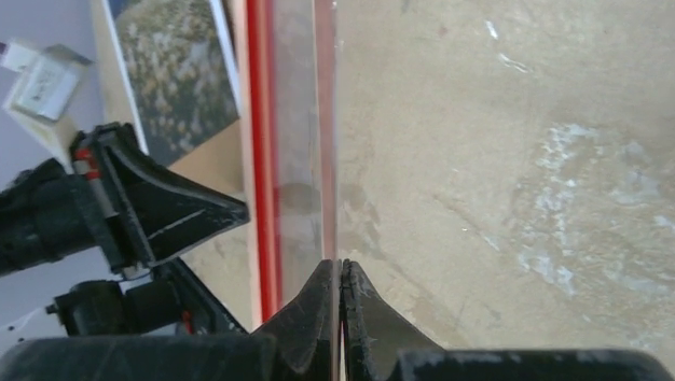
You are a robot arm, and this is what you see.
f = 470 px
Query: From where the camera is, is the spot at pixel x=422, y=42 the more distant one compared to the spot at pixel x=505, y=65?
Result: yes
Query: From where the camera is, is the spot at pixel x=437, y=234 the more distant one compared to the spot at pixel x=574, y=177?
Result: yes
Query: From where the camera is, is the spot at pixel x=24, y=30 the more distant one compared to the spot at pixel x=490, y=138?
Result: yes
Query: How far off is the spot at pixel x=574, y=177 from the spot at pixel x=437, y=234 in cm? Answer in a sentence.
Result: The real-world distance between the spot at pixel x=437, y=234 and the spot at pixel x=574, y=177 is approximately 8.3 centimeters.
